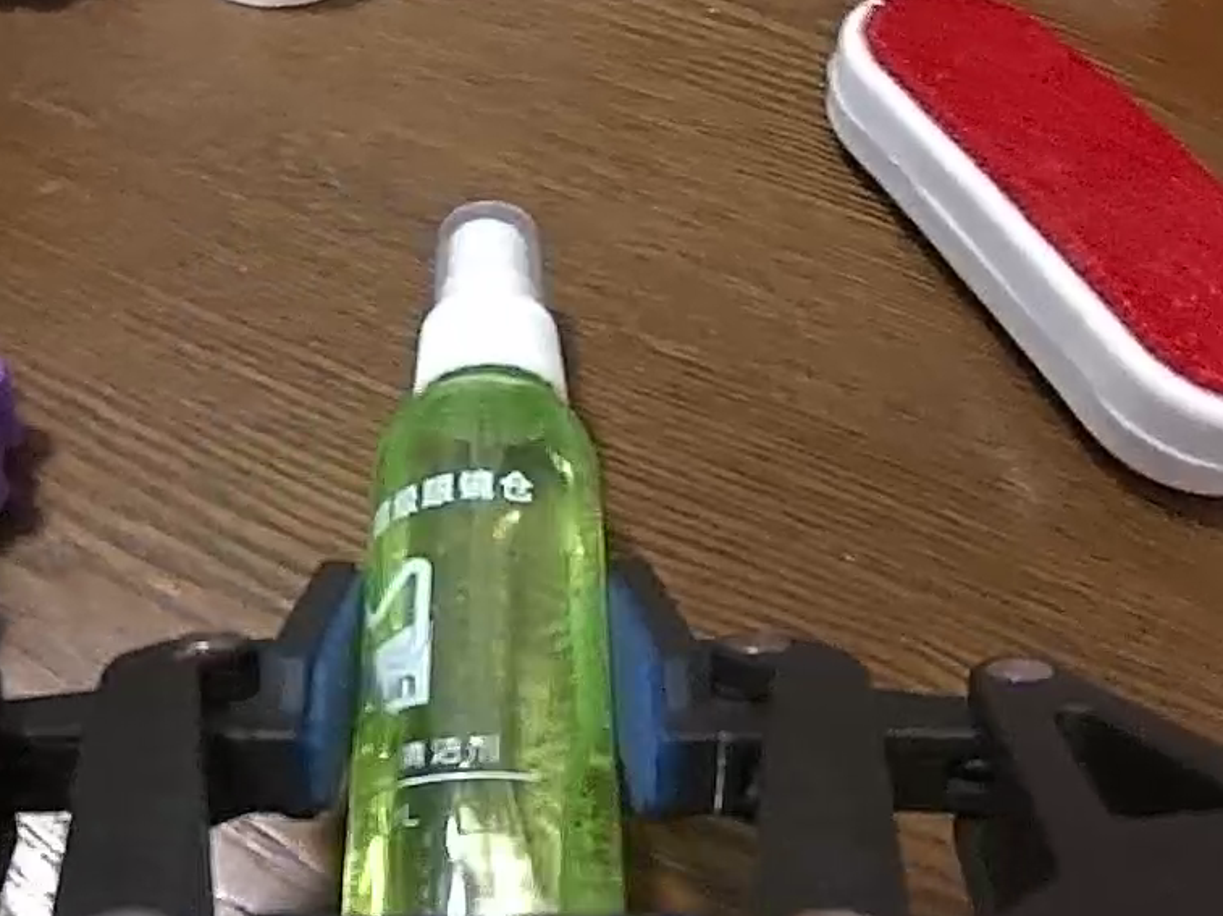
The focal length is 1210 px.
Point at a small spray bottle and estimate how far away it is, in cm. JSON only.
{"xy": [483, 806], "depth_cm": 10.8}
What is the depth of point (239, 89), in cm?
27.0
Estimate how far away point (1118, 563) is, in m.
0.176
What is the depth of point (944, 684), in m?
0.162
